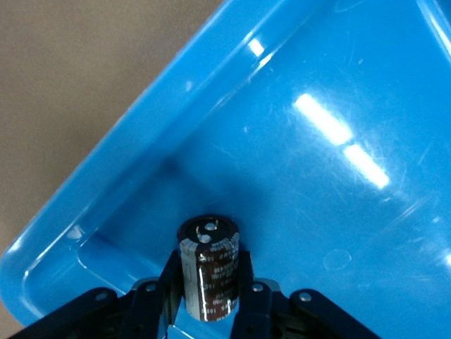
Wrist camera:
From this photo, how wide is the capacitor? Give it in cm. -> 2.7 cm
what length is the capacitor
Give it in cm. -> 5.2 cm
